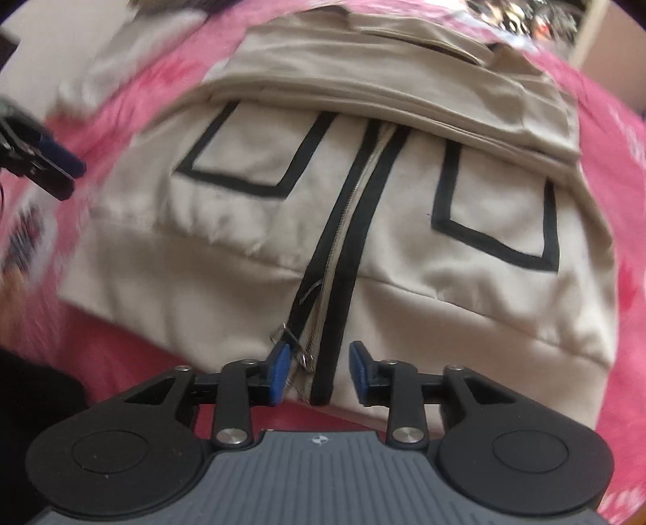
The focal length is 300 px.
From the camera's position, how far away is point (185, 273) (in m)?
0.214

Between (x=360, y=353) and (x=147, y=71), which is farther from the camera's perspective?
(x=147, y=71)

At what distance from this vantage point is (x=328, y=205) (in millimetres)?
221

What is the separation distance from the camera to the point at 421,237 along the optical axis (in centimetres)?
20.6

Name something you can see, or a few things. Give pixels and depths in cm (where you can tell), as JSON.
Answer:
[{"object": "beige jacket", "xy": [250, 283], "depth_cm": 20.4}, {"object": "thick band", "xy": [404, 93]}]

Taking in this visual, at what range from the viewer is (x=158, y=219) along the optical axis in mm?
226

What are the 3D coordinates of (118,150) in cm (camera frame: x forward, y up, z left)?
(28.2, 15.4, 24.4)

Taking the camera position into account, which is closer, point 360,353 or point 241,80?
point 360,353

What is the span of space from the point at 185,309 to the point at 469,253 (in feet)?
0.688

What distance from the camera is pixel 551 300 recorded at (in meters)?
0.181

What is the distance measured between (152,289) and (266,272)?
0.100 meters

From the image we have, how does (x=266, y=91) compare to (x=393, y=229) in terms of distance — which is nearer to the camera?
(x=393, y=229)

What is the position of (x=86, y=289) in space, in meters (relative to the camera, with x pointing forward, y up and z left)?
(0.222, -0.011, 0.220)

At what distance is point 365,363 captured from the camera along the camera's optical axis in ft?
0.345

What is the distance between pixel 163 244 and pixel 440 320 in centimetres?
21.5

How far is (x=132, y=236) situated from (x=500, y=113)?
376 mm

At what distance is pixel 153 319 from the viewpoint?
0.687 ft

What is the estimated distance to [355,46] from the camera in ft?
0.947
